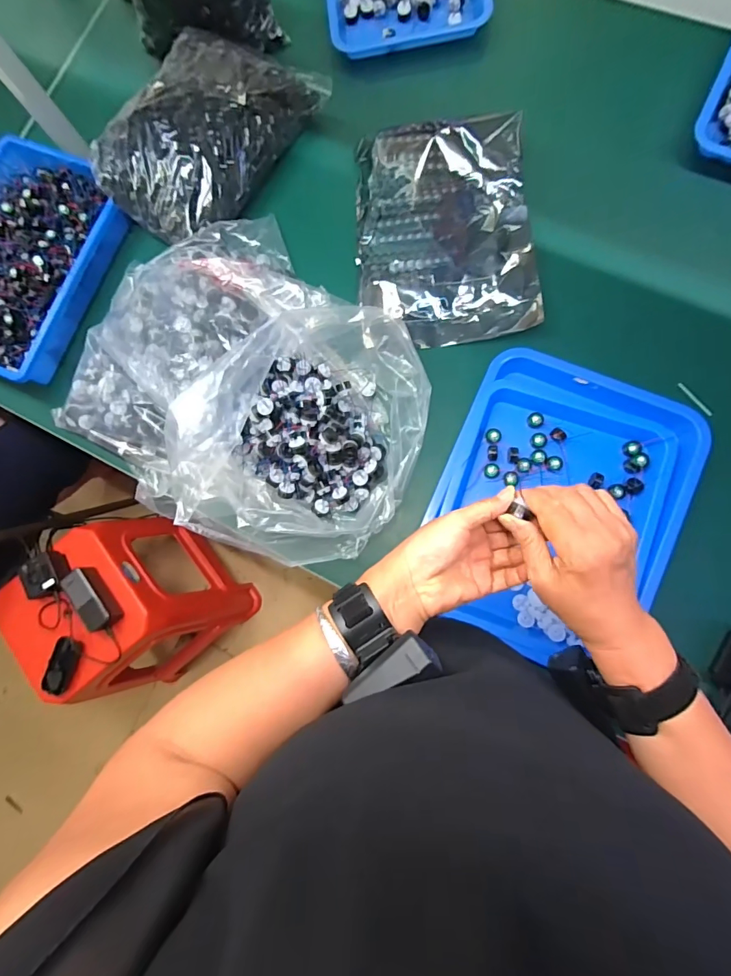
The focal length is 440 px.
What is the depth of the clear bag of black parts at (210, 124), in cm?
67.9
